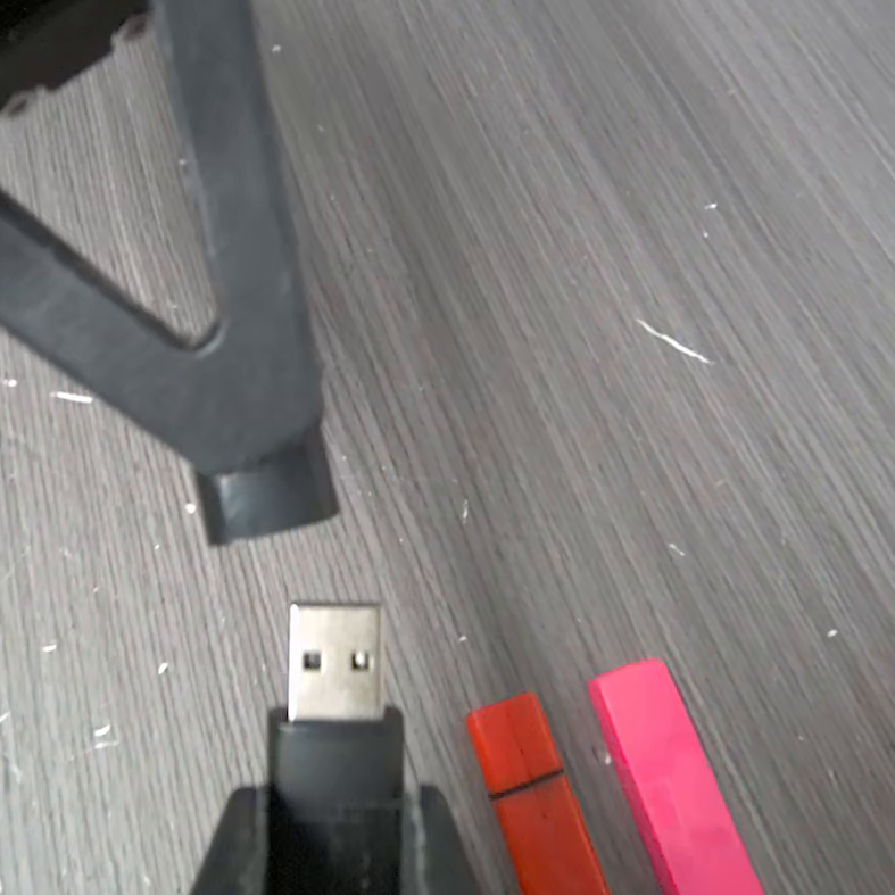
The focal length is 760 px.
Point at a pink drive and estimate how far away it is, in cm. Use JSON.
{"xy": [713, 889], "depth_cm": 15.9}
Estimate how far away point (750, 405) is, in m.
0.224
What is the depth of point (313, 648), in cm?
9.3
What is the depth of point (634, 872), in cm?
16.7
